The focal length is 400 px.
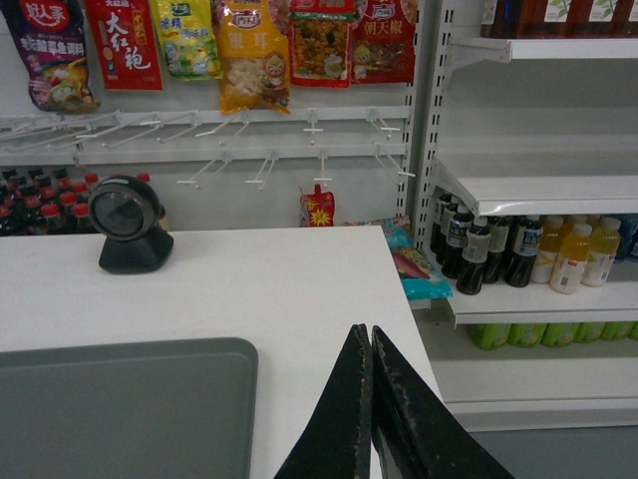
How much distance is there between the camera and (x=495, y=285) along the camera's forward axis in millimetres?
1067

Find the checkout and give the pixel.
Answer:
(299,279)

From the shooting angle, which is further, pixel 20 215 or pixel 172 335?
pixel 20 215

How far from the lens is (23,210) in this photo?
948mm

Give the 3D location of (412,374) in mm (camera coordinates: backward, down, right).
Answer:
(-81, 26, 17)

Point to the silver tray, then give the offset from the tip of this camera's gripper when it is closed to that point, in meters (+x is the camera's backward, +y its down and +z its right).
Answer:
(120, 409), offset (-0.275, 0.132, -0.205)

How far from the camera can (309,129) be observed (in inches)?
41.51

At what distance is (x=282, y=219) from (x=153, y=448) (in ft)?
2.933

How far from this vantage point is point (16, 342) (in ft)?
1.519

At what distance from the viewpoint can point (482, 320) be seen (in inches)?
38.98

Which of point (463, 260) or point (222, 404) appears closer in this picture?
point (222, 404)

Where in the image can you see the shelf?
(538, 185)

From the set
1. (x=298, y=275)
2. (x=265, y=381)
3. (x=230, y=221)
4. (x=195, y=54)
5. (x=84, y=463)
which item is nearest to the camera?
(x=84, y=463)

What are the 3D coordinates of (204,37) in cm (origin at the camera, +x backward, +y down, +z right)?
(-91.0, -47.8, -27.8)

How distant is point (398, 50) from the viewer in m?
0.943

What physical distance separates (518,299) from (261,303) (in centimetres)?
76.2

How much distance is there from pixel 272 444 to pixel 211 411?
6.8 centimetres

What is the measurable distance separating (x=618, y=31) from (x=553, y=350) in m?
0.881

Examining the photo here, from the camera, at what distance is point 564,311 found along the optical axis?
0.989 metres

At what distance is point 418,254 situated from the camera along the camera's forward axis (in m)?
1.033
